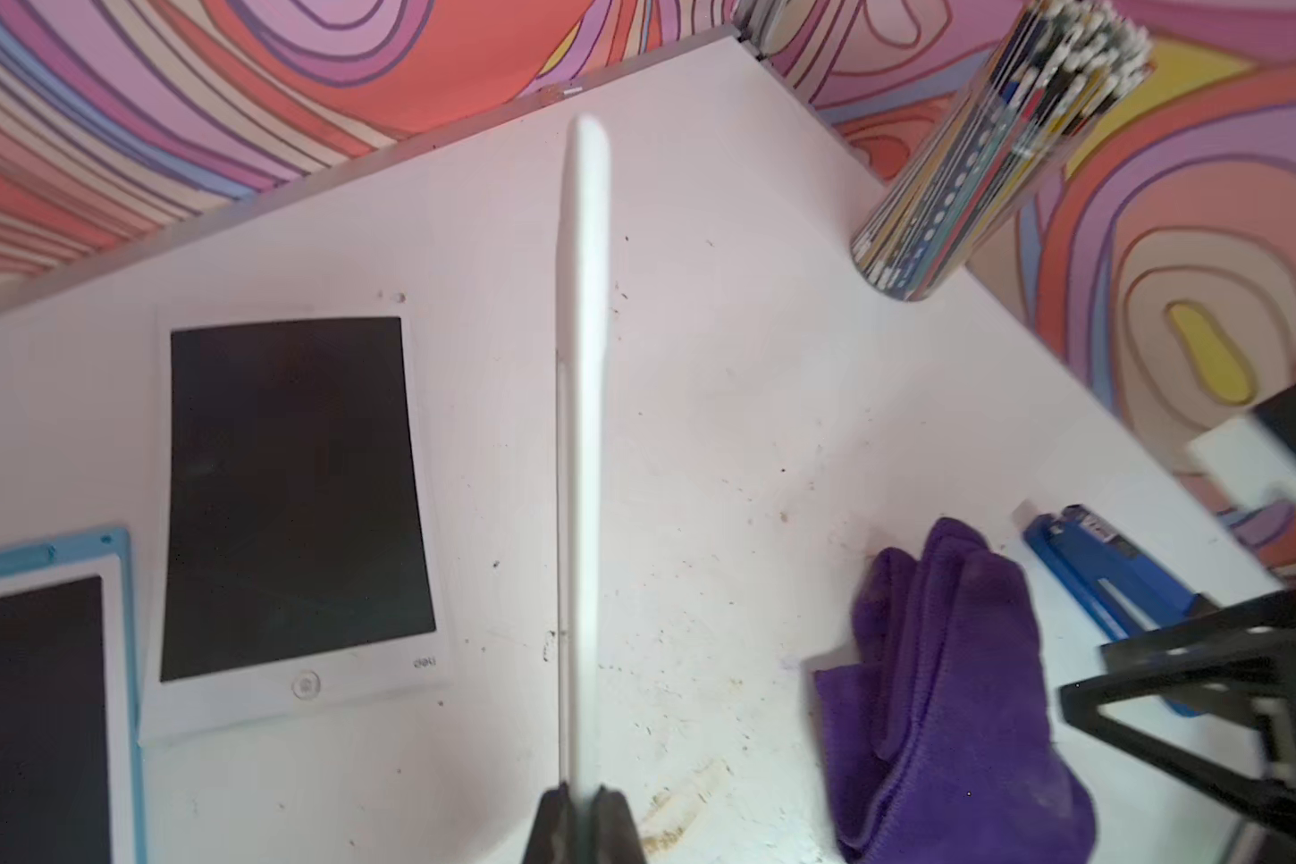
The physical length of the white-framed tablet at pixel (295, 591) comes to roughly 23.9cm.
